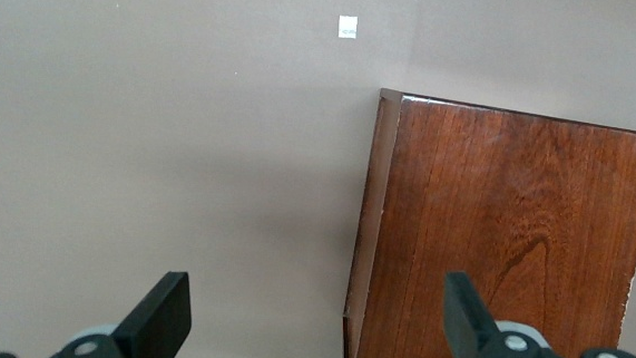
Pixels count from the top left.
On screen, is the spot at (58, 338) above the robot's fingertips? No.
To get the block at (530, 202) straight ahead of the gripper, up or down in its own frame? It's down.
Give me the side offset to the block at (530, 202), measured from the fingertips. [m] Roughly 0.187 m right for the block at (530, 202).
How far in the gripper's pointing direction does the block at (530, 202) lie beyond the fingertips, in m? Roughly 0.242 m.
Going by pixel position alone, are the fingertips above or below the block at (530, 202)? The fingertips appear below the block at (530, 202) in the frame.
